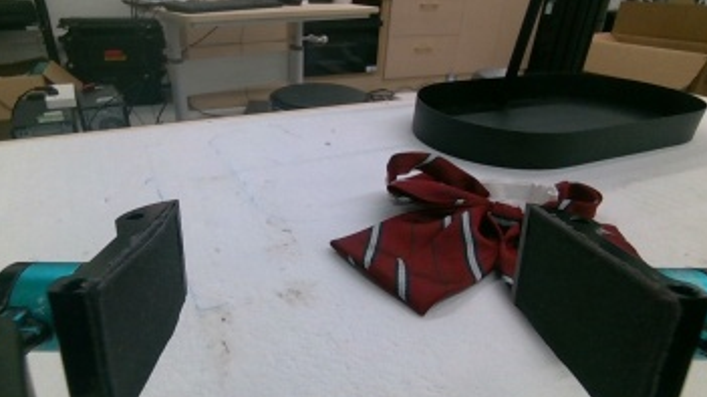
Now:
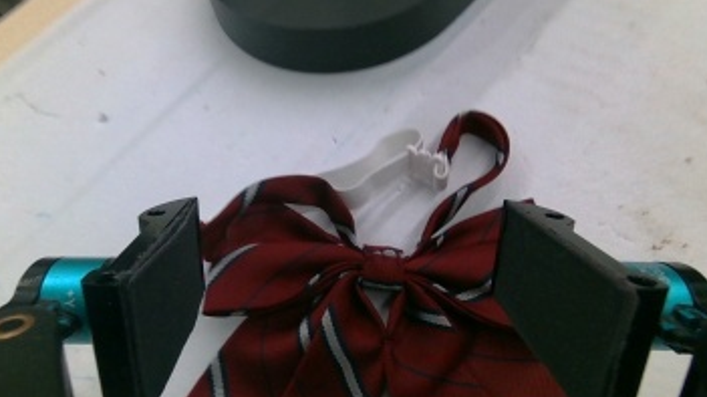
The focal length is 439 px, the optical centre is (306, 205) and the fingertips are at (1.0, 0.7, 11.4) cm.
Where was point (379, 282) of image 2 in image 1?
[502, 217]
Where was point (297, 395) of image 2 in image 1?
[430, 252]
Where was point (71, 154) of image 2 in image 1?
[302, 149]
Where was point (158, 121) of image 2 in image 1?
[361, 152]
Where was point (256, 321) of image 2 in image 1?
[412, 214]
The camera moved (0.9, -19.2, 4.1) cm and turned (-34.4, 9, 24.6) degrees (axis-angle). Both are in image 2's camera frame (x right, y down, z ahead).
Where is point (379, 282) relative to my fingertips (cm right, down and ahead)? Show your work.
Same point in image 1: (502, 217)
Lens distortion: small
With the camera's turn undone = (502, 217) rotated by (34.4, -9, -24.6) degrees = (382, -153)
Parallax in y = -153 - 282 = -435 px
Pixels from centre = -153 - 205 = -358 px
Depth = (focal length * move down - pixels from centre * move ahead) / parallax = (439 * (-19.2) - (-358) * 4.1) / (-435) = (-8428.8 - (-1467.8)) / (-435) = -6961 / (-435) = 16.0 cm
Right of the camera = (x - centre x) * depth / focal length = (379 - 306) * 16.0 / 439 = 2.7 cm
Down from the camera = (y - centre y) * depth / focal length = (282 - 205) * 16.0 / 439 = 2.8 cm
From the fingertips = (right, down, depth) - fingertips = (2.7, 2.8, 16.0) - (1.0, 0.7, 11.4) = (1.7, 2.1, 4.6) cm
Would the fingertips close on that exact spot? no
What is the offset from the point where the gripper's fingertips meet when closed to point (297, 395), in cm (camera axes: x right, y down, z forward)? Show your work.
Same point in image 1: (430, 252)
Lens distortion: small
With the camera's turn undone = (430, 252) rotated by (34.4, -9, -24.6) degrees = (319, -71)
Parallax in y = -71 - 395 = -466 px
Pixels from centre = -71 - 205 = -276 px
Depth = (focal length * move down - pixels from centre * move ahead) / parallax = (439 * (-19.2) - (-276) * 4.1) / (-466) = (-8428.8 - (-1131.6)) / (-466) = -7297.2 / (-466) = 15.7 cm
Right of the camera = (x - centre x) * depth / focal length = (297 - 306) * 15.7 / 439 = -0.3 cm
Down from the camera = (y - centre y) * depth / focal length = (395 - 205) * 15.7 / 439 = 6.8 cm
From the fingertips = (right, down, depth) - fingertips = (-0.3, 6.8, 15.7) - (1.0, 0.7, 11.4) = (-1.3, 6.1, 4.3) cm
Would the fingertips close on that exact spot? no
